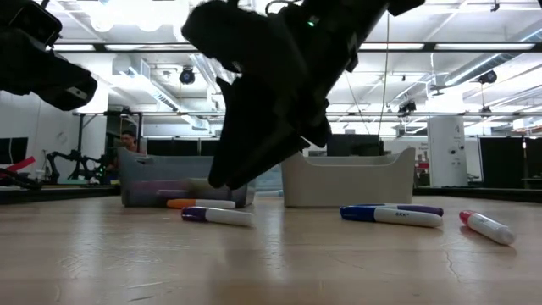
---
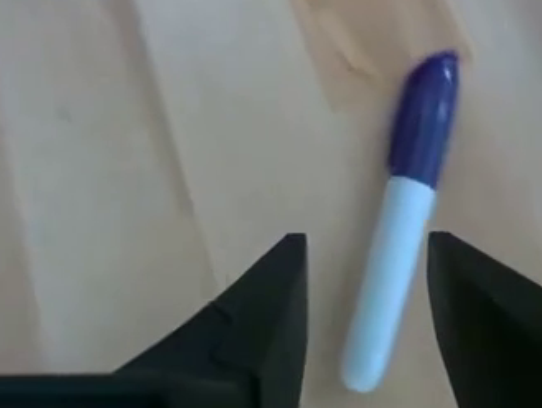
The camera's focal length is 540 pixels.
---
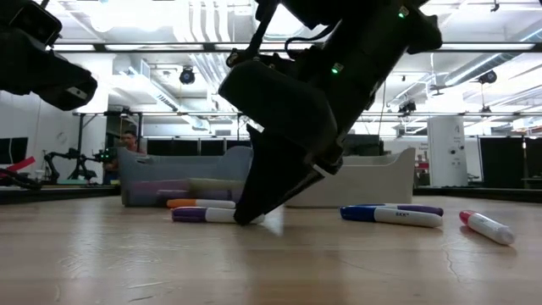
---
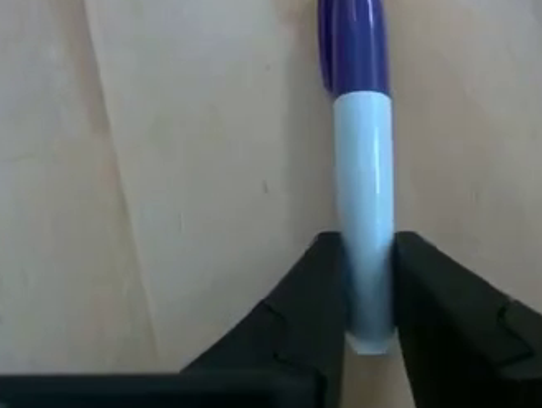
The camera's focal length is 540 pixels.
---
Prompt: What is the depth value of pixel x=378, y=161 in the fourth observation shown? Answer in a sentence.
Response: Pixel x=378, y=161 in the fourth observation shown has a depth from the camera of 9.8cm.

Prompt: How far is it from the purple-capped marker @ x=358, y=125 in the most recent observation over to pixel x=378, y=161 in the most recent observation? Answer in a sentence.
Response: Between the purple-capped marker @ x=358, y=125 in the most recent observation and pixel x=378, y=161 in the most recent observation, the distance is 0.8cm.

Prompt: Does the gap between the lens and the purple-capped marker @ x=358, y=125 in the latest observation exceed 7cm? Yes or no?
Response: Yes

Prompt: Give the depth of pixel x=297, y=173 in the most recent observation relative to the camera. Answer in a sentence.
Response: Pixel x=297, y=173 in the most recent observation appears at a camera distance of 11.1cm.

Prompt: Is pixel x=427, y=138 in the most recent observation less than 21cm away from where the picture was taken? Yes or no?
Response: Yes

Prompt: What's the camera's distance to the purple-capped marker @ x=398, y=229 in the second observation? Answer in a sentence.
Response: The photo places the purple-capped marker @ x=398, y=229 in the second observation at a depth of 13.2cm.

